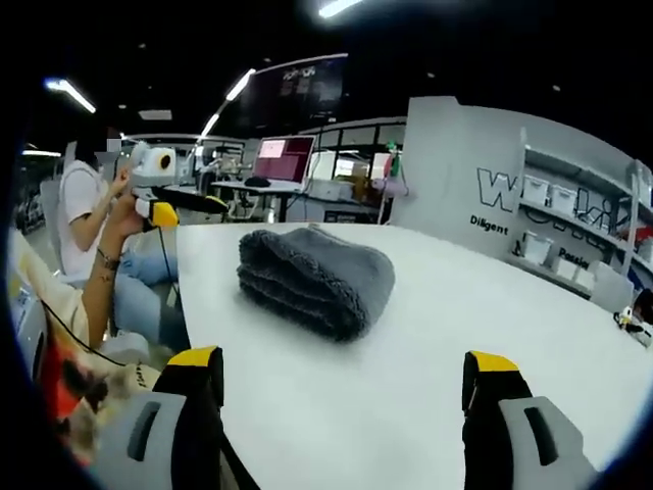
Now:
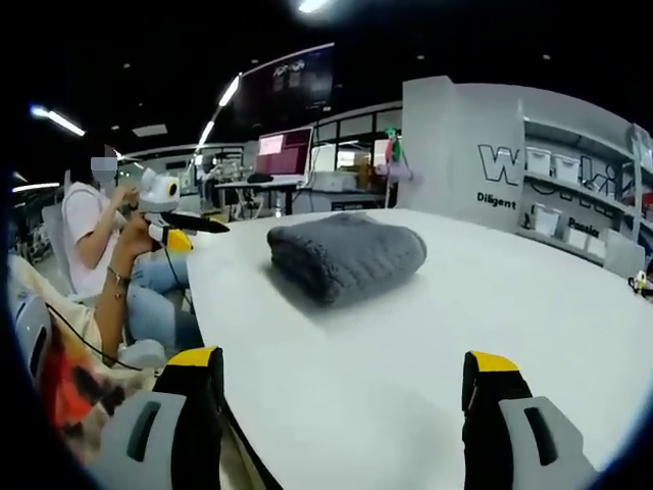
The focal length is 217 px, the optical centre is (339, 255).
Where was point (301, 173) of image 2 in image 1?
[299, 181]
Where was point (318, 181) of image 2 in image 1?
[315, 188]
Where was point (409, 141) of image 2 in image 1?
[409, 157]
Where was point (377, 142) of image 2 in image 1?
[377, 155]
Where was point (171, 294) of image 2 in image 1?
[159, 287]
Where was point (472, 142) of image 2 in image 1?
[472, 165]
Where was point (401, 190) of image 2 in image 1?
[395, 205]
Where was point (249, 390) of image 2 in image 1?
[235, 400]
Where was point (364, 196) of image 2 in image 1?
[358, 208]
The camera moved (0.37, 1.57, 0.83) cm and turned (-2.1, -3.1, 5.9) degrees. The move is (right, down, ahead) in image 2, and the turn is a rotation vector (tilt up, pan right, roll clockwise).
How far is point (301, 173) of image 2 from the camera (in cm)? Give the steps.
In image 1: (299, 181)
Lens distortion: small
Without the rotation = (299, 181) rotated by (2.1, 3.1, -5.9) degrees = (303, 177)
Disparity in y = 177 − 173 = 4 px, too small to triangulate
Depth ≈ 85.6 cm
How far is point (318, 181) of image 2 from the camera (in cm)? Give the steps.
In image 1: (315, 188)
Lens distortion: small
Without the rotation = (315, 188) rotated by (2.1, 3.1, -5.9) degrees = (319, 182)
Disparity in x = 319 − 318 = 1 px, too small to triangulate
Depth ≈ 249.3 cm
